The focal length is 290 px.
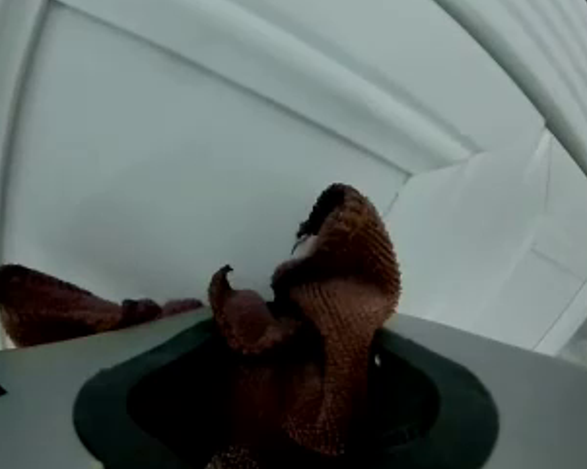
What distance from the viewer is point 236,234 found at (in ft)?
0.308

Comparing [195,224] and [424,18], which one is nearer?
[424,18]

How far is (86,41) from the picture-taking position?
54 mm

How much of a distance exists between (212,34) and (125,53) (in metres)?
0.025

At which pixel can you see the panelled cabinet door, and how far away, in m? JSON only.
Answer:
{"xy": [175, 115], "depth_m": 0.069}

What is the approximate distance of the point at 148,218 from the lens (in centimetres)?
8.3

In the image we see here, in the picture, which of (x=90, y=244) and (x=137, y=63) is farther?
(x=90, y=244)

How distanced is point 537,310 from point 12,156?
0.953 feet

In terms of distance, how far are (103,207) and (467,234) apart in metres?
0.134

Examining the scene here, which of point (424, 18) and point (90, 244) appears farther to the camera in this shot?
point (90, 244)

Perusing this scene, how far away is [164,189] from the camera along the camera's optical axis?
79 millimetres

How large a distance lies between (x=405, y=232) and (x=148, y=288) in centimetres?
9.3

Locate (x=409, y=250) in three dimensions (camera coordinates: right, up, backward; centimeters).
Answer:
(4.4, -0.7, -11.1)

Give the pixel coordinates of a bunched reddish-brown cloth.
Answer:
(319, 339)

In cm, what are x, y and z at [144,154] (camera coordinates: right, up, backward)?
(-4.1, 2.0, -7.2)

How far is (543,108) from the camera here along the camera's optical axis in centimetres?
9.0

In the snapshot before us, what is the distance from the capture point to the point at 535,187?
0.376 feet

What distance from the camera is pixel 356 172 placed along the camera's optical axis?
9.2cm

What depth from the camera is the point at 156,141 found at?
7.1cm
